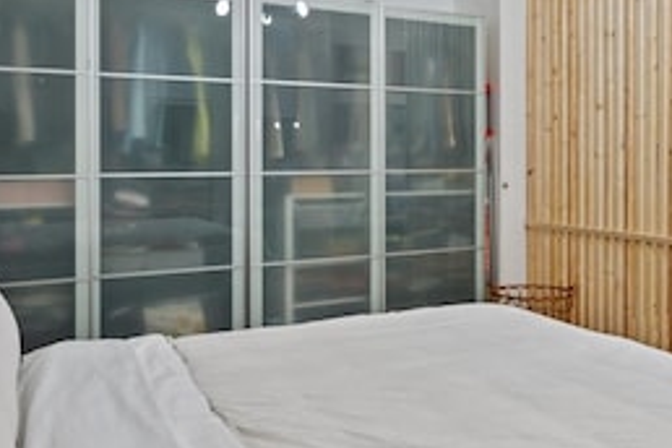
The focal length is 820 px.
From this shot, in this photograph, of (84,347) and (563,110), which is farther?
(563,110)

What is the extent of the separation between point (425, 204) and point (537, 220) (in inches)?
27.5

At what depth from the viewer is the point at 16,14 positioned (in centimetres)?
395

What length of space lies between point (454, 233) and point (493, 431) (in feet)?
10.5

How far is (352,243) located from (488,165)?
0.98 m

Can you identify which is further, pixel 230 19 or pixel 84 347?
pixel 230 19

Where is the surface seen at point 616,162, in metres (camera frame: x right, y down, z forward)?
(1.49, -0.32, 4.18)

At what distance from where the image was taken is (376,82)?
4.52 meters

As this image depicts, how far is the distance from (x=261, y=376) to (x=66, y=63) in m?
2.44

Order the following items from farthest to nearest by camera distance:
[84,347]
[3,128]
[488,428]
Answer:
[3,128], [84,347], [488,428]

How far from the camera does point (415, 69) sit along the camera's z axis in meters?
4.62

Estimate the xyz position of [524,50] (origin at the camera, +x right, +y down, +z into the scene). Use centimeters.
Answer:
(114, -105, 480)

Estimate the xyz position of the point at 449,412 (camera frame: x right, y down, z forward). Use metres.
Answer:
(0.24, 0.39, 1.74)

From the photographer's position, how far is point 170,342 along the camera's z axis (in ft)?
8.07

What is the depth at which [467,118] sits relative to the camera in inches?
186

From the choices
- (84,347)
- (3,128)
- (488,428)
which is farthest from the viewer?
(3,128)

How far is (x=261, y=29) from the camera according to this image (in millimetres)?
4301

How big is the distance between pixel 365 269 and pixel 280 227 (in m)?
0.53

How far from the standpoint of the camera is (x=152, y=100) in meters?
4.17

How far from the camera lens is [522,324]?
2450 millimetres

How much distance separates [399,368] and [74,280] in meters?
2.40

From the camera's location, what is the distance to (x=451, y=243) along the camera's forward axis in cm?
476
